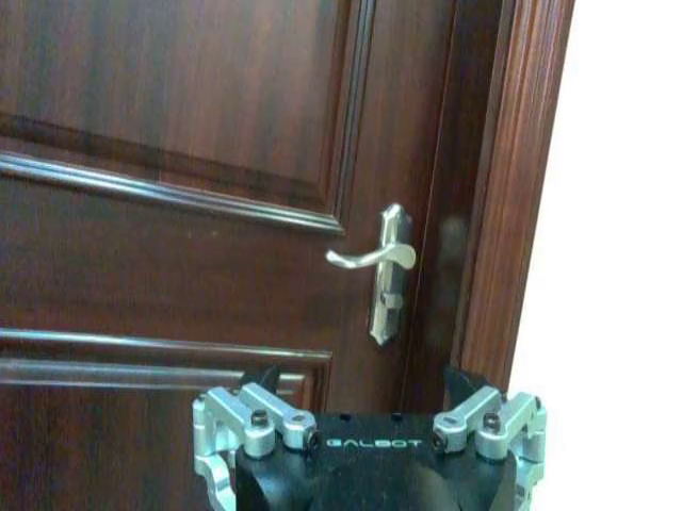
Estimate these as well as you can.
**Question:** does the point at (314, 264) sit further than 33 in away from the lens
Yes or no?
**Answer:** no

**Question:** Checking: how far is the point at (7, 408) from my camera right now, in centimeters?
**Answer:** 36.6

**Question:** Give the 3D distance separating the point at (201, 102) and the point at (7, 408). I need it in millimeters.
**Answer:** 318

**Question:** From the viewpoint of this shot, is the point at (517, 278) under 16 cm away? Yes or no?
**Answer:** no

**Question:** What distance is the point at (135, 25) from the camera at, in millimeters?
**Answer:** 360

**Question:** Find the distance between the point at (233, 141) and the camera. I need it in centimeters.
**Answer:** 40.3

